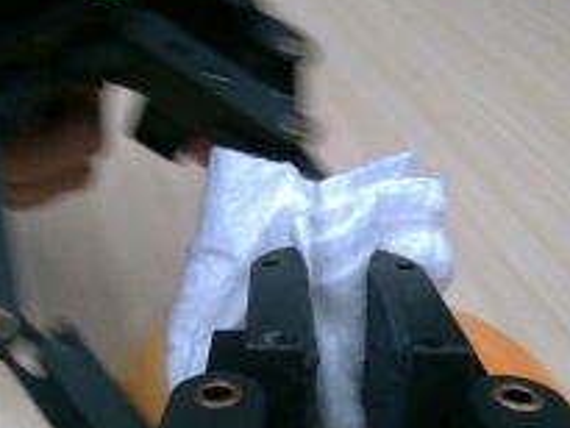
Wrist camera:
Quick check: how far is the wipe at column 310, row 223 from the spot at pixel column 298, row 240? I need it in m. Roughly 0.004 meters.
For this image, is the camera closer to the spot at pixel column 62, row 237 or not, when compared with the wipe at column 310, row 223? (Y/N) N
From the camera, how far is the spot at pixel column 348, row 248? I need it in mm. The depth is 103 millimeters.
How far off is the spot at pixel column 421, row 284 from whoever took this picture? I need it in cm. Looks like 8.8 centimeters.
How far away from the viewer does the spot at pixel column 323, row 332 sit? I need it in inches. 3.8 inches from the camera.
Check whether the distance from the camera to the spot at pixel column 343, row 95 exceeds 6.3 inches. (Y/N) Y
